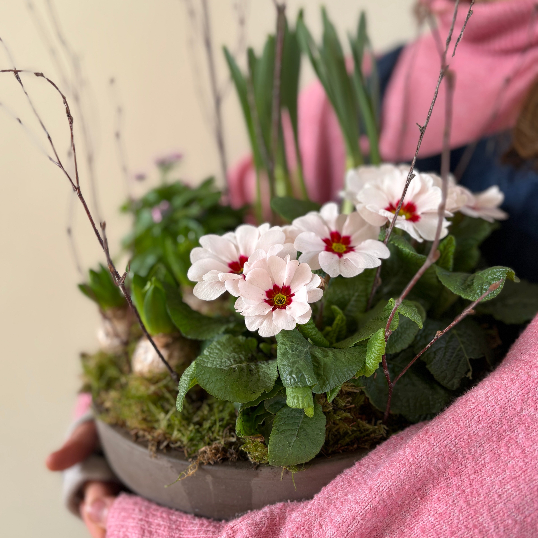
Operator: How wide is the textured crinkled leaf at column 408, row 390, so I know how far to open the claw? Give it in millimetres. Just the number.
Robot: 46
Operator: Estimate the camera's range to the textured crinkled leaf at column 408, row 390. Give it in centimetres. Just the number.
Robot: 45.8
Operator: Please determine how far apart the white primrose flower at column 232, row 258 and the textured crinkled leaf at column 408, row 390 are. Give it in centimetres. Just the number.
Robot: 15.7
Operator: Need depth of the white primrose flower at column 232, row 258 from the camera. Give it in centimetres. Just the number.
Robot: 46.0
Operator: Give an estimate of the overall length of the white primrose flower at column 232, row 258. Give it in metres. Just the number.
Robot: 0.072
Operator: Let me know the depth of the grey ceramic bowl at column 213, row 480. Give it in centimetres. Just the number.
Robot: 45.9
